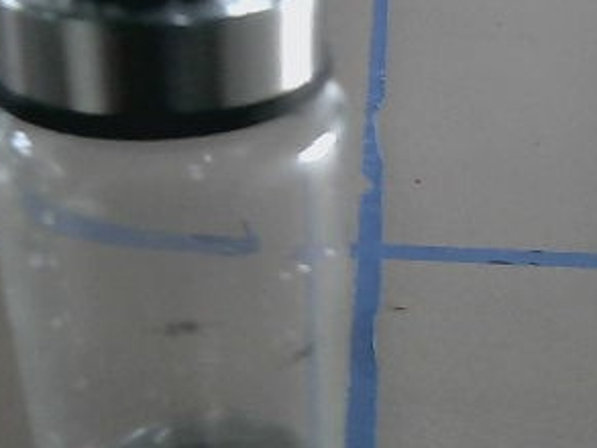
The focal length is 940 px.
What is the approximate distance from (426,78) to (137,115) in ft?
1.310

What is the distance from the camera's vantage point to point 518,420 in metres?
0.294

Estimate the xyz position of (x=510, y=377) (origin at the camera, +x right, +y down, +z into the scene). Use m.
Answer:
(0.071, 0.051, 0.310)

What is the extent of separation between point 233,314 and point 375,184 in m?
0.268

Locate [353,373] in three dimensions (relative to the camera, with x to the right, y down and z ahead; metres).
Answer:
(0.018, 0.050, 0.313)

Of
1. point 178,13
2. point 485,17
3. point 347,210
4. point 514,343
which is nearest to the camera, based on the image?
point 178,13

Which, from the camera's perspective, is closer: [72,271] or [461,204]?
[72,271]

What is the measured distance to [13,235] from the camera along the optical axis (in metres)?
0.152

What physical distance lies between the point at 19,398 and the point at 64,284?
0.546 feet

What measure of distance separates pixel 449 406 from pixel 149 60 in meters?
0.198

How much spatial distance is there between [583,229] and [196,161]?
0.282 m

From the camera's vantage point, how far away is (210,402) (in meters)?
0.164

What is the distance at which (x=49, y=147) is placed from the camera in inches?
5.57

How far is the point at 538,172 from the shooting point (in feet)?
1.412

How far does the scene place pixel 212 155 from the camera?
0.469 feet

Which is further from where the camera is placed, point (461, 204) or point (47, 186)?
point (461, 204)

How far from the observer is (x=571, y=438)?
0.287 metres

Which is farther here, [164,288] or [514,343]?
[514,343]

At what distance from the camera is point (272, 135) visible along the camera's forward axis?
150 mm

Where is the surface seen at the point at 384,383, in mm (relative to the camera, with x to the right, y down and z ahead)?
(28, 53, 309)

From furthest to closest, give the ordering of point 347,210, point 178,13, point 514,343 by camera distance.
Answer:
point 347,210 → point 514,343 → point 178,13

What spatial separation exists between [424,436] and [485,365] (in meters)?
0.042

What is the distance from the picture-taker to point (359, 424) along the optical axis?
29.2 centimetres
